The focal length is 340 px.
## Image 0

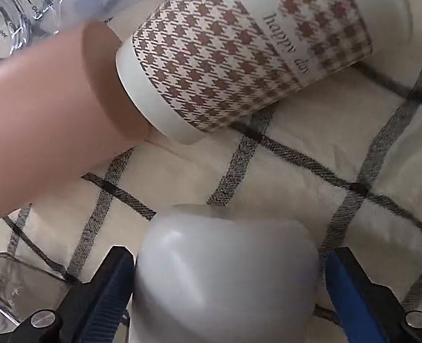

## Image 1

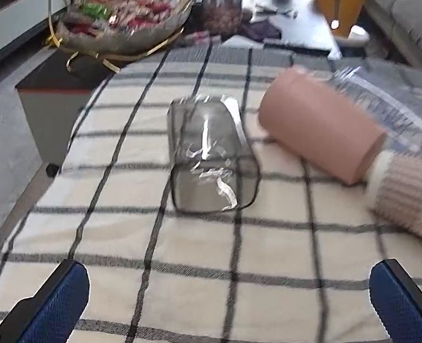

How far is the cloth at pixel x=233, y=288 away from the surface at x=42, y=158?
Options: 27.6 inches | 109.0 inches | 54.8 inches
27.6 inches
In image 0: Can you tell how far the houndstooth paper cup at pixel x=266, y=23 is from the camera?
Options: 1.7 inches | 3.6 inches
3.6 inches
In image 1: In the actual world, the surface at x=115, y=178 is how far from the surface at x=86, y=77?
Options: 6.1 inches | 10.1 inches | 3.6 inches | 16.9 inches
16.9 inches
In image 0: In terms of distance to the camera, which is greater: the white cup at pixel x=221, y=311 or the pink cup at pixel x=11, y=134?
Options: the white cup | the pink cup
the pink cup
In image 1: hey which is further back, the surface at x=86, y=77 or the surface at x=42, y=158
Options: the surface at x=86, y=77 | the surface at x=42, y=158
the surface at x=42, y=158
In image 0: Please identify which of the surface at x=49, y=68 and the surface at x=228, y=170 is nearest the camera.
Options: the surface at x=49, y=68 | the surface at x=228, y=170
the surface at x=49, y=68
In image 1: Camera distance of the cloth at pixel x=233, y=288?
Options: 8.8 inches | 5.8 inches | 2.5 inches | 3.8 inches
8.8 inches
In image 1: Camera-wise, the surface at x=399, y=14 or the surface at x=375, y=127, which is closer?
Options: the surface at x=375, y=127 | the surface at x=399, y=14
the surface at x=375, y=127
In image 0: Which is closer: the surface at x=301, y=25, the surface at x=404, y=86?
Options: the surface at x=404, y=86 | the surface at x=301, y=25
the surface at x=301, y=25
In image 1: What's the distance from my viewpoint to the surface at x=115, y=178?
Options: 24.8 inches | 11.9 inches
11.9 inches
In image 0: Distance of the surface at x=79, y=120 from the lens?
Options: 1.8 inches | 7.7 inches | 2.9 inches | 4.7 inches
4.7 inches
